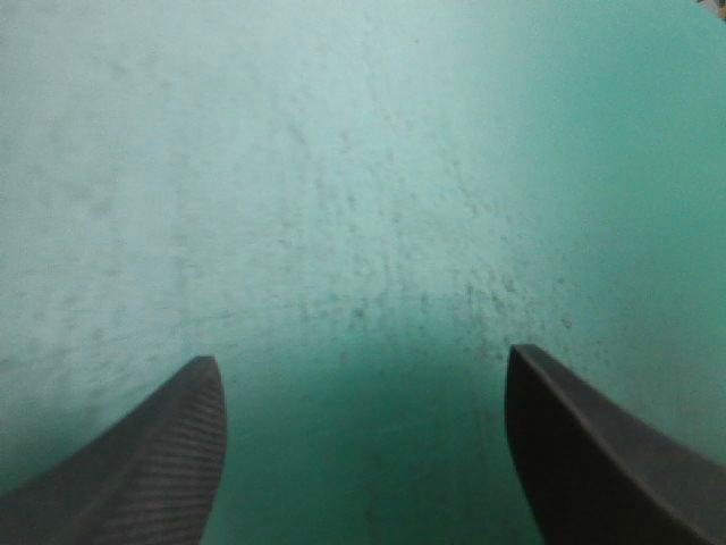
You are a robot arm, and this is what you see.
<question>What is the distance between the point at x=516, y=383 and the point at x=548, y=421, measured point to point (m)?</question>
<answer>0.015 meters</answer>
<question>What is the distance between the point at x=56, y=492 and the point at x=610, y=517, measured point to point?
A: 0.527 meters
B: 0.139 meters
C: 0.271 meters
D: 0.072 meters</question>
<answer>D</answer>
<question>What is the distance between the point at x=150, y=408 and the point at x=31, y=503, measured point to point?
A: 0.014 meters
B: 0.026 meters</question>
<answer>B</answer>
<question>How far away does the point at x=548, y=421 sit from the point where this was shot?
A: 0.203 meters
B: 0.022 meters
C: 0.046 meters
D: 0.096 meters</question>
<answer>D</answer>
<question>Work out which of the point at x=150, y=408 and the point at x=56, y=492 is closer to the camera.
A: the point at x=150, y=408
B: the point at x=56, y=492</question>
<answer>B</answer>
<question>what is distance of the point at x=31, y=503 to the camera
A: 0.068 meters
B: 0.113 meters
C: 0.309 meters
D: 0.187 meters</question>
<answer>A</answer>
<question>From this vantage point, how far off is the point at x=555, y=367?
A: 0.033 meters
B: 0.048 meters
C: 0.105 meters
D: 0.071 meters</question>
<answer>C</answer>
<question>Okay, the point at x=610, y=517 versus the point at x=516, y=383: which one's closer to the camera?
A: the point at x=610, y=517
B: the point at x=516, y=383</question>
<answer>A</answer>
